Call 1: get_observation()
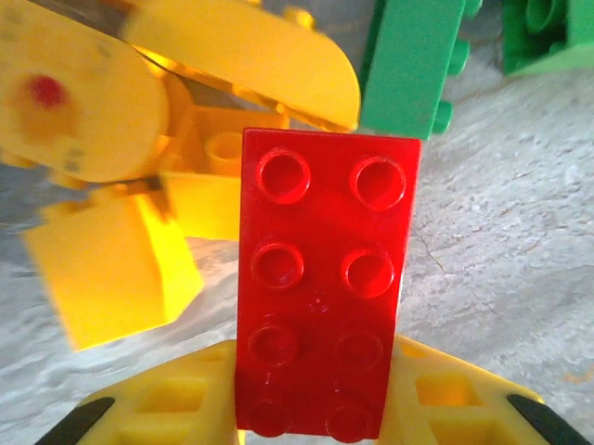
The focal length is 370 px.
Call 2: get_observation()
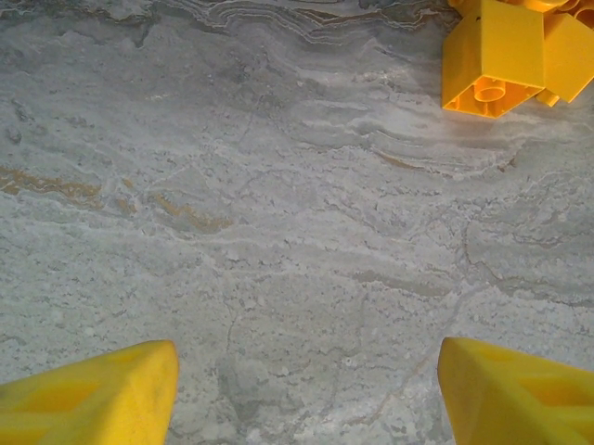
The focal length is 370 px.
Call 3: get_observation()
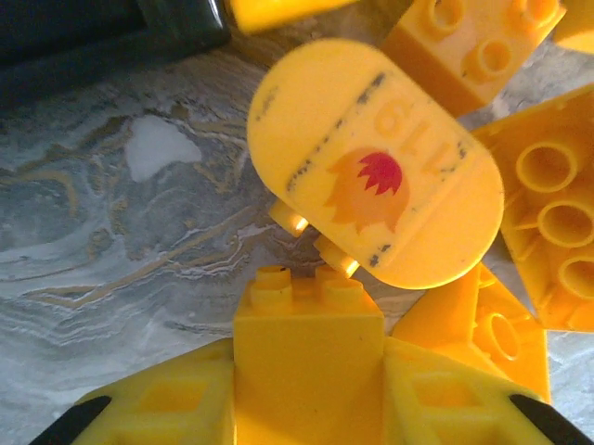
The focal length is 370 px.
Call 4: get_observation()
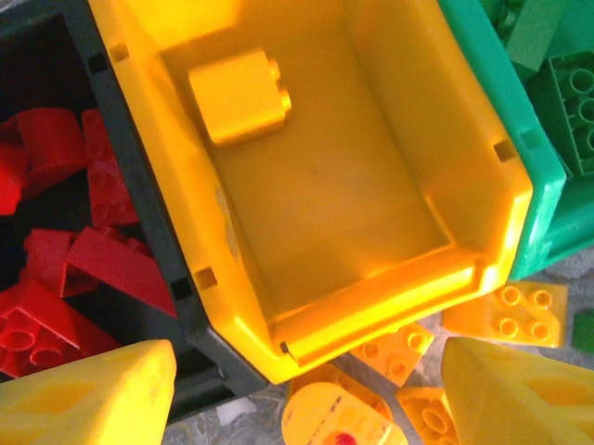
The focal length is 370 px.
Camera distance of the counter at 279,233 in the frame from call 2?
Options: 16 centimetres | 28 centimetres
16 centimetres
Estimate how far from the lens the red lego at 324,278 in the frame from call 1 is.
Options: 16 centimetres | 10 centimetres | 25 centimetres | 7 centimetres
7 centimetres
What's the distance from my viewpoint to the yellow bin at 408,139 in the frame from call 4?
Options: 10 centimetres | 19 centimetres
19 centimetres
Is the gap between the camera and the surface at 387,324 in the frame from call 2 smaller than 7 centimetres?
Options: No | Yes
No
